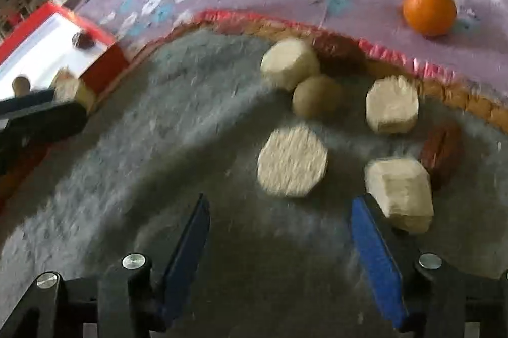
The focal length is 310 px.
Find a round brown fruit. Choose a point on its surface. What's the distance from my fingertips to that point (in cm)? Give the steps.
Where the fingertips would meet: pixel (277, 208), depth ≈ 12.9 cm
Round brown fruit: pixel (317, 95), depth ≈ 13.8 cm
Forward = object depth − fingertip depth = 13.8 − 12.9 = 0.9 cm
Right of the fingertips ≈ 1.8 cm
Down from the fingertips ≈ -4.9 cm
Straight-line distance = √(forward² + right² + down²) = √(0.9² + 1.8² + (-4.9)²) = 5.3 cm
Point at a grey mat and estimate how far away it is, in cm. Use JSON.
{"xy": [221, 268], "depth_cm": 11.8}
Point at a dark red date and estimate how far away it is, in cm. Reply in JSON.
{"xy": [441, 148], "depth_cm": 11.4}
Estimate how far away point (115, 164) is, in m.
0.16
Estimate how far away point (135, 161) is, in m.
0.16
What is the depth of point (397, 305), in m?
0.06
